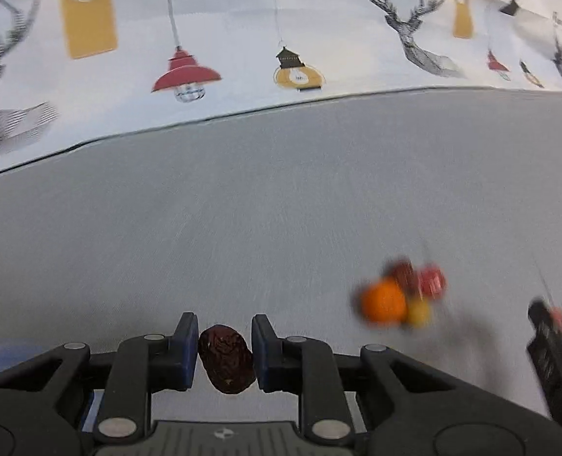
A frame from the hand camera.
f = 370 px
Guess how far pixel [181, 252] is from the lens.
It's 28.8 cm away.
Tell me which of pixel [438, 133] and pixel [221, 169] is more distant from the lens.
Pixel [438, 133].
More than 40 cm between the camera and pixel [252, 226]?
no
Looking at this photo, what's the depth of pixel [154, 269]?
Approximately 27.5 cm.
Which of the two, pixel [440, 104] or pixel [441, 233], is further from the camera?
That's pixel [440, 104].
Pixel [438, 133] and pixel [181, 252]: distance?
Somewhere around 34.8 cm.
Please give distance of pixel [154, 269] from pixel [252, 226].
About 9.1 cm, straight-line.
